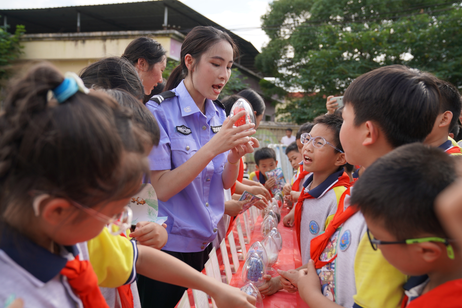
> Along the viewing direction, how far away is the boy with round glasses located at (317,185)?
4.8 ft
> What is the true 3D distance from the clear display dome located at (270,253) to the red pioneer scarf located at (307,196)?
0.8 ft
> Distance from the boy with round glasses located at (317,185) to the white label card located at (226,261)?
1.5 ft
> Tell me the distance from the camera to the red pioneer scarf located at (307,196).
4.6 ft
